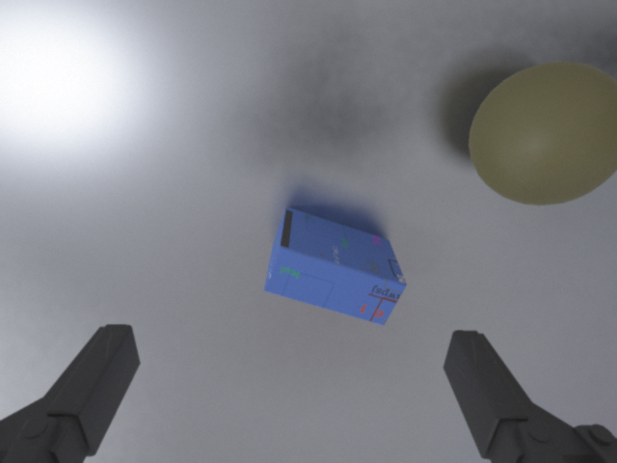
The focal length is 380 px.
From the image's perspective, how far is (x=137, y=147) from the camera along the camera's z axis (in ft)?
0.722

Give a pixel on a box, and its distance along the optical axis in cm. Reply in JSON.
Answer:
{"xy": [335, 267], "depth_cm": 19.4}

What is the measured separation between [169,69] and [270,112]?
2.27 inches

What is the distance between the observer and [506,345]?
0.285 m

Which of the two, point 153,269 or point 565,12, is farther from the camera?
point 153,269

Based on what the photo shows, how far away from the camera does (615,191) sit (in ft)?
0.754

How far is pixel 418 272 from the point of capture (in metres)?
0.257

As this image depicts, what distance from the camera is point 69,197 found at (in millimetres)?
234

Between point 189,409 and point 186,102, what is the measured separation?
25.1 cm

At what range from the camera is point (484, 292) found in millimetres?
264

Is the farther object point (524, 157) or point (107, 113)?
point (107, 113)

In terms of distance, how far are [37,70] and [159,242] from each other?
0.376 feet

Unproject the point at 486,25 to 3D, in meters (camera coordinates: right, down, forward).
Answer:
(0.090, -0.105, 0.191)

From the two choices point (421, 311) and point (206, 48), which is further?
point (421, 311)

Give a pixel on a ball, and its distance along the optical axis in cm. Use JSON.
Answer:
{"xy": [547, 133], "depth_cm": 15.4}

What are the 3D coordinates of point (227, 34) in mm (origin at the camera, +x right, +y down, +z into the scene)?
(-42, -101, 194)

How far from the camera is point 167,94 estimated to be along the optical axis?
8.14 inches

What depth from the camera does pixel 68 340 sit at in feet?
0.941

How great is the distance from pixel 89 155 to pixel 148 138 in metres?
0.039
